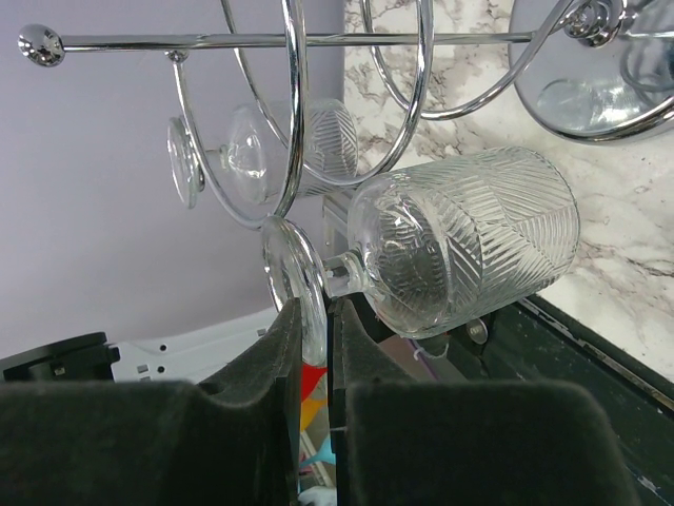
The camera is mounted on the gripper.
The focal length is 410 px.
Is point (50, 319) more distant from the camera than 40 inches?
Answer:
no
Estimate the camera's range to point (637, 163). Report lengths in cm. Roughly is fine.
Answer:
26 centimetres
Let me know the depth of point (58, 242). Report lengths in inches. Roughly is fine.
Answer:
22 inches
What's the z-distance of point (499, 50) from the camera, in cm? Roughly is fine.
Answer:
33 centimetres
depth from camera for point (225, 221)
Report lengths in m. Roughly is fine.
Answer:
0.65 metres
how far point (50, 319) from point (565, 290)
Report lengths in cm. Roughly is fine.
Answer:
66 centimetres
